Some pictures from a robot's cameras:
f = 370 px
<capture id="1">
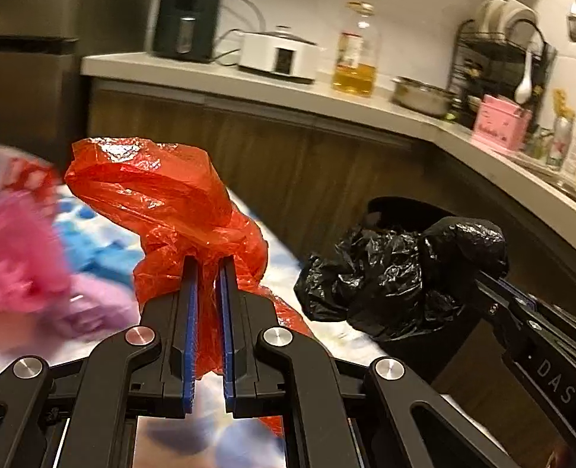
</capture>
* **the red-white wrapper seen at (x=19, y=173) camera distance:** 24.5 centimeters
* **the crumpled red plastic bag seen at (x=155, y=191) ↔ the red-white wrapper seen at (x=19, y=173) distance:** 24.2 centimeters
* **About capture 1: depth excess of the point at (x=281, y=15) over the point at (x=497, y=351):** 65.1 centimeters
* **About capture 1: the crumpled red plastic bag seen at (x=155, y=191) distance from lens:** 9.9 centimeters
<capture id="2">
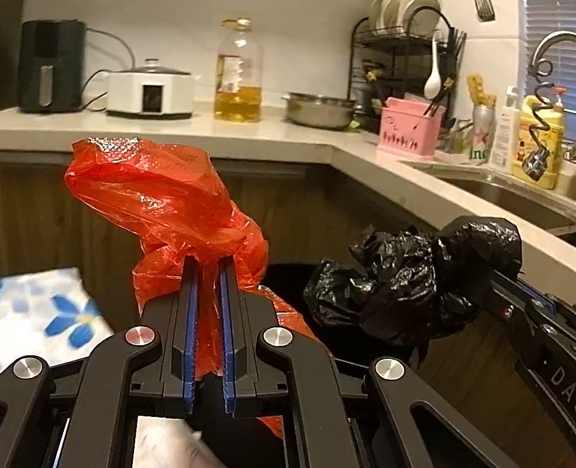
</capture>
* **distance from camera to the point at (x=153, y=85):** 88.9 centimeters
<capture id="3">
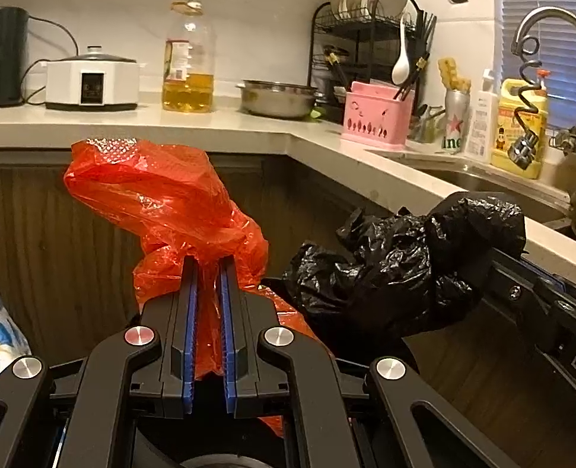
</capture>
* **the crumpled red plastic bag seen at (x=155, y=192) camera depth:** 9.6 centimeters
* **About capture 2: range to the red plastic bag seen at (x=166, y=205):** 10.2 centimeters
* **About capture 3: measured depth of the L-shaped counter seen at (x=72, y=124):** 56.7 centimeters
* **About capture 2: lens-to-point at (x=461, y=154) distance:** 108.5 centimeters
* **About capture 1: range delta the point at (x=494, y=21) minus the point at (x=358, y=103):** 13.9 centimeters
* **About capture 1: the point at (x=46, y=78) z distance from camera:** 66.4 centimeters
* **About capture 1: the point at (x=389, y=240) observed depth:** 19.2 centimeters
